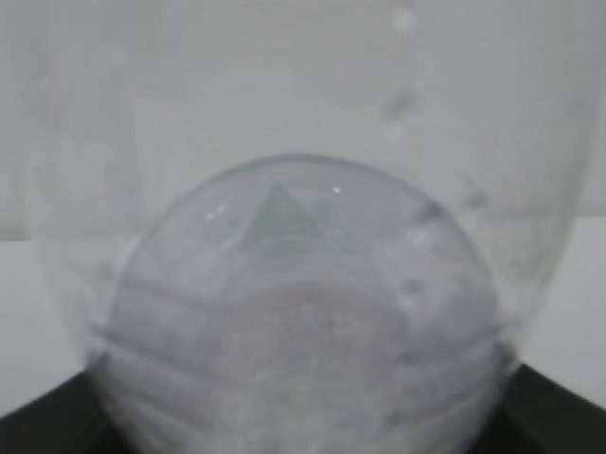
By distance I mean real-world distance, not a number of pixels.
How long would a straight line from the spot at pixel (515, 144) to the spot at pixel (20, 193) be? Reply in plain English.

About 361 mm apart.

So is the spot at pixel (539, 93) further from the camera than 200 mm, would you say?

Yes.

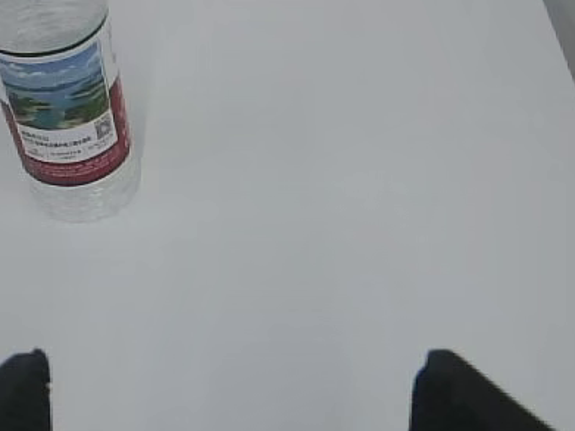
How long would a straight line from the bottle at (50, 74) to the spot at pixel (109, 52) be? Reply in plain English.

About 33 mm apart.

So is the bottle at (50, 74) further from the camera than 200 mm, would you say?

Yes.

